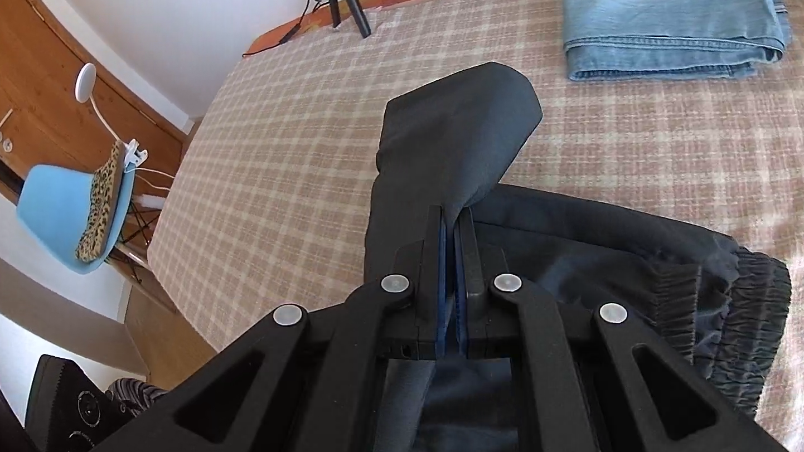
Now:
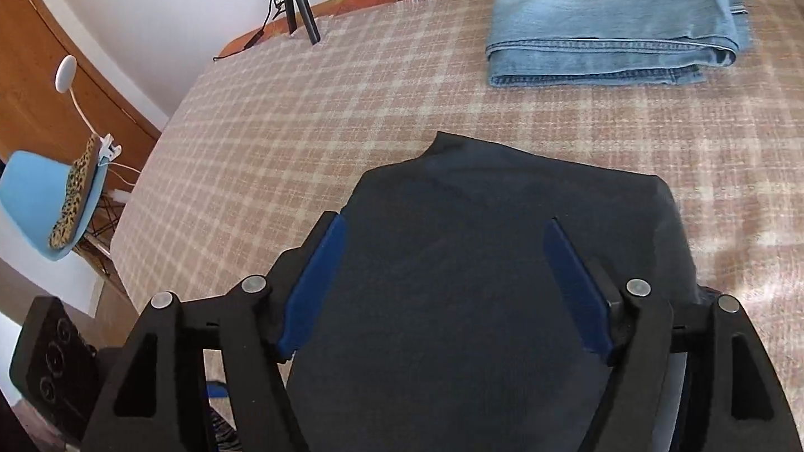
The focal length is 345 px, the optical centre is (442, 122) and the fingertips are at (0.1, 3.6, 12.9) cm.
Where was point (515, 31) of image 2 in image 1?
[592, 28]
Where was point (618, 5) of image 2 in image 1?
[678, 3]
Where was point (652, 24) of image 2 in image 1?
[712, 24]
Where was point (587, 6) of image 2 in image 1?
[651, 3]
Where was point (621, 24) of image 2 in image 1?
[684, 22]
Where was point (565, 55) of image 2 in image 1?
[640, 51]
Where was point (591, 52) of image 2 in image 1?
[662, 49]
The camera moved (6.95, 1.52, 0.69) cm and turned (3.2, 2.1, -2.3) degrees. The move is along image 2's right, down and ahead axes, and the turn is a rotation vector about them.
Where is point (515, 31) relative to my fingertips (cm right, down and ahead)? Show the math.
In image 1: (592, 28)
Lens distortion: too large to triangulate
Depth ≈ 30.5 cm
Right of the camera ≈ 6.7 cm
Down from the camera ≈ -8.4 cm
From the fingertips = (right, down, depth) - fingertips = (6.7, -8.4, 30.5) - (0.1, 3.6, 12.9) = (6.6, -12.0, 17.6) cm
If I closed now, would that point be between the fingertips? no
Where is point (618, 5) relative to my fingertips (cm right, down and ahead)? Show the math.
In image 1: (678, 3)
Lens distortion: too large to triangulate
Depth ≈ 28.2 cm
Right of the camera ≈ 16.6 cm
Down from the camera ≈ -11.1 cm
From the fingertips = (right, down, depth) - fingertips = (16.6, -11.1, 28.2) - (0.1, 3.6, 12.9) = (16.5, -14.7, 15.3) cm
If I closed now, would that point be between the fingertips? no
